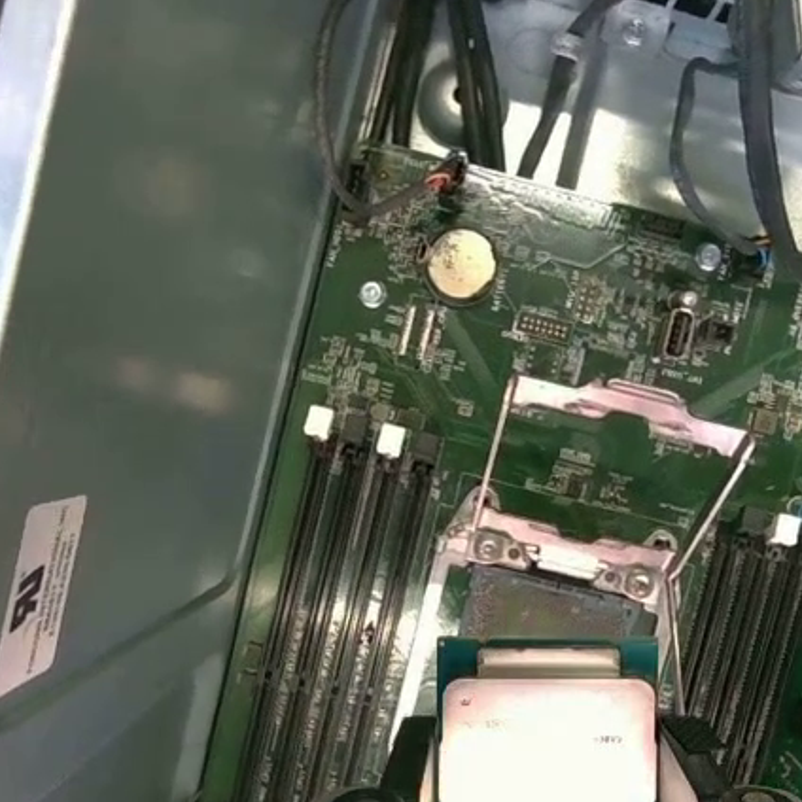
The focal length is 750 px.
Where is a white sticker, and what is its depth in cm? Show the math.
Position in the image: (42, 575)
Endpoints: (19, 685), (58, 502)
Size in the image = √((58 - 19)² + (685 - 502)²) = 187 px
True size ≈ 3.0 cm
Depth = focal length · true size / size in the image = 750 · 3.0 / 187 = 12.0 cm
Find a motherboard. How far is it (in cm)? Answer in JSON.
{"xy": [575, 420], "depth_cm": 22.9}
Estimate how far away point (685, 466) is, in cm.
23.1
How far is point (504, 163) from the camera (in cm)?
23.8
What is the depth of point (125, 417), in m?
0.131
